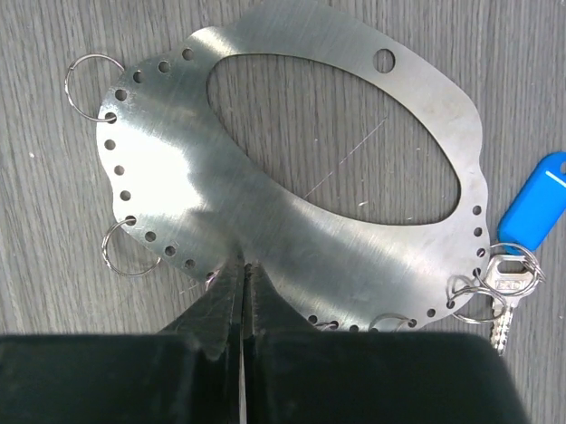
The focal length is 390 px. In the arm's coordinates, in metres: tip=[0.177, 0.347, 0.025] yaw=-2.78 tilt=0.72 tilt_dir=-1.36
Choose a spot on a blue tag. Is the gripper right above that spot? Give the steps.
Blue tag: pixel (553, 183)
Spot straight below the gripper: (239, 260)
Offset right in the image ≈ 0.135 m
Offset up in the image ≈ 0.031 m
Image right, in the arm's axes = (cos(yaw), sin(yaw)) = (cos(-2.78), sin(-2.78)) = (-0.935, -0.354)
Image up, in the arm's axes = (-sin(yaw), cos(yaw)) = (0.354, -0.935)
Move = offset right × image right + offset up × image up = 0.135 × (-0.935, -0.354) + 0.031 × (0.354, -0.935) = (-0.115, -0.077) m
Goal = tip + move = (0.177, 0.347) + (-0.115, -0.077) = (0.062, 0.270) m
Distance to move = √((-0.115)² + (-0.077)²) = 0.138 m
Lined up (within 0.02 m)? 0.138 ≥ 0.02, so no
